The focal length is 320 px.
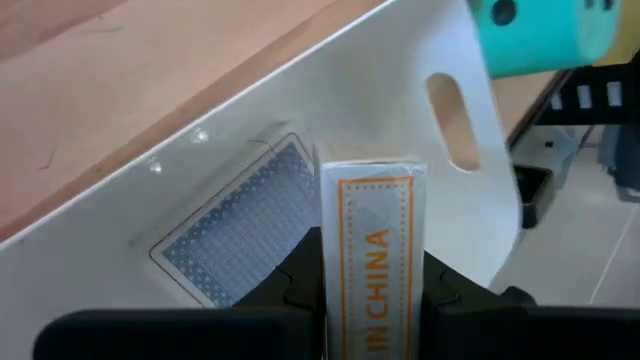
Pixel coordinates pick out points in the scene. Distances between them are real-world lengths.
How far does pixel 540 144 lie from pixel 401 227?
8.946 ft

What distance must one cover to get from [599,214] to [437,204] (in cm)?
295.0

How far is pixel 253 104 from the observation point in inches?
6.10

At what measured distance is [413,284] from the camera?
64 mm

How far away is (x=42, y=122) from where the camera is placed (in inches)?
4.72

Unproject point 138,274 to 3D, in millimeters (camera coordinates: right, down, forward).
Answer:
(-79, 39, 137)

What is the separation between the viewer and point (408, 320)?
6.5cm

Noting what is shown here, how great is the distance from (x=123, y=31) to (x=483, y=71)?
0.150 m

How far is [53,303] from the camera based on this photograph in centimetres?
12.8

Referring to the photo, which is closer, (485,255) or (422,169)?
(422,169)

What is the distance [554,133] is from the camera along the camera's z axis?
2.258 m

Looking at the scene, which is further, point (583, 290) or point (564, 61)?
point (583, 290)

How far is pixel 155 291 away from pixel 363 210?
0.120 m

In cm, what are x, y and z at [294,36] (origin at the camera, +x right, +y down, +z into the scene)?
(-1.5, -7.9, 17.3)

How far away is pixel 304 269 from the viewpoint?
0.074 m

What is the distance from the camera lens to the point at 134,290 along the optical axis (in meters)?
0.138

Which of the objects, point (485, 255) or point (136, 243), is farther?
point (485, 255)

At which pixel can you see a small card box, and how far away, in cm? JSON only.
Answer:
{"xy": [372, 249], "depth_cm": 6.3}
